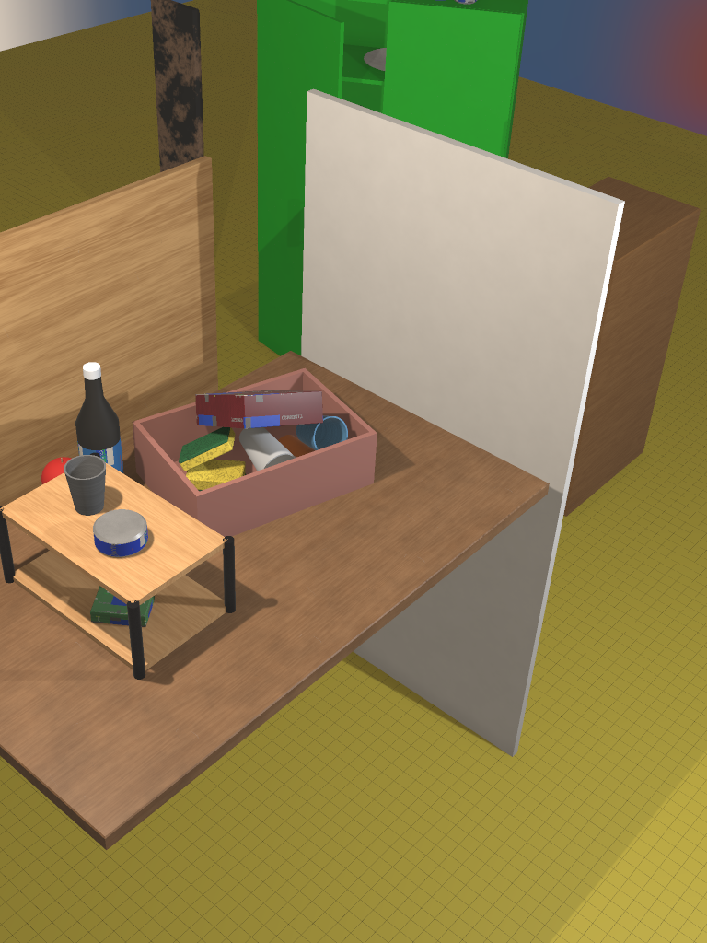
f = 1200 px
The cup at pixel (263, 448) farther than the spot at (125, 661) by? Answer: 0.32 meters
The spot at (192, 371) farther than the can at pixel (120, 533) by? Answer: 0.98 meters
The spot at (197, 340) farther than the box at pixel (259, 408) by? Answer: 0.69 meters
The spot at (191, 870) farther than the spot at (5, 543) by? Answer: 0.61 meters
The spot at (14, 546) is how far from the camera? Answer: 2.15 meters
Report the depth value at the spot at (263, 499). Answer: 2.19 meters
